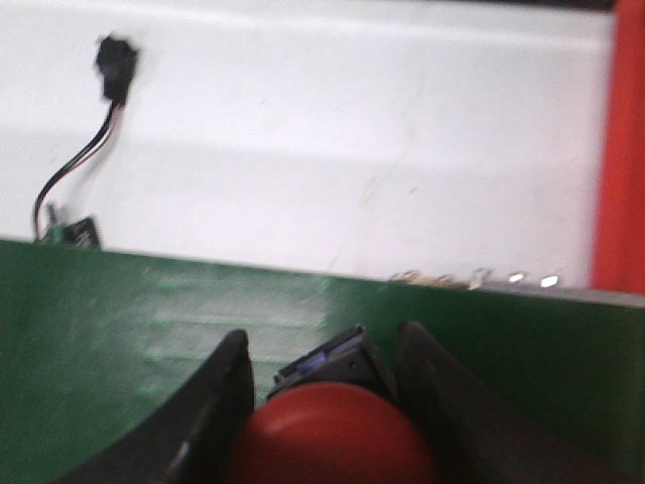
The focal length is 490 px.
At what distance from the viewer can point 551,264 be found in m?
0.271

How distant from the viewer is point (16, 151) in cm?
32.1

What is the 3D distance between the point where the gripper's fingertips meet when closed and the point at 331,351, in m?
0.026

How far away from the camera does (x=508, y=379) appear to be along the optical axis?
0.202 meters

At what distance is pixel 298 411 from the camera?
0.316 ft

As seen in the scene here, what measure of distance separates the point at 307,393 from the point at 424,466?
0.082ft

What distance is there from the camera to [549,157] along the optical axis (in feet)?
0.934

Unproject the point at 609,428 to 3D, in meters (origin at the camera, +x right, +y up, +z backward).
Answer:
(0.113, -0.077, -0.196)

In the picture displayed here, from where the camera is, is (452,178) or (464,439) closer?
(464,439)

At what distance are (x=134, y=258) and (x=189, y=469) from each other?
17.4 cm

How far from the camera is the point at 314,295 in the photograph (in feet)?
0.706

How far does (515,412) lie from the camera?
0.077 meters

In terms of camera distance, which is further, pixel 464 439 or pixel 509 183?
pixel 509 183

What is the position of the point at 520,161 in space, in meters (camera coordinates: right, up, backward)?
(0.115, 0.039, -0.286)

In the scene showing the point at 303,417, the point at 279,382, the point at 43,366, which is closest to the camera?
the point at 303,417

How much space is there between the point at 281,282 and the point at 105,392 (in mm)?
91

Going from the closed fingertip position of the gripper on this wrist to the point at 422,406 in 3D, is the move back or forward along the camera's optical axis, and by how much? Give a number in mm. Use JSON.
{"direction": "back", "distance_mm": 23}

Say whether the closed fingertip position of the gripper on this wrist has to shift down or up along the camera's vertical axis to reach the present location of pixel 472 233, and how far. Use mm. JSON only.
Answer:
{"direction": "up", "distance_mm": 30}

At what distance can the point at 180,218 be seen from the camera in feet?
0.987

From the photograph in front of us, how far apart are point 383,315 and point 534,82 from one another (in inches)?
7.04

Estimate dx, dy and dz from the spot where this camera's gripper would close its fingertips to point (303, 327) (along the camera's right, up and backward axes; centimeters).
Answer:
(-1.0, -1.0, -9.7)

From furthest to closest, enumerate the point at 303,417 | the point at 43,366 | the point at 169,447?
the point at 43,366, the point at 303,417, the point at 169,447

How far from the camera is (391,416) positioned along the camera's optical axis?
0.095m

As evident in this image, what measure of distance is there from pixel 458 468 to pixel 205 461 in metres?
0.038

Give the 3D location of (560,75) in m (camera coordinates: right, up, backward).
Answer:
(0.141, 0.091, -0.293)

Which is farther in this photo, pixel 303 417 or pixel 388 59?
pixel 388 59

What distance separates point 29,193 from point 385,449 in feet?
0.985
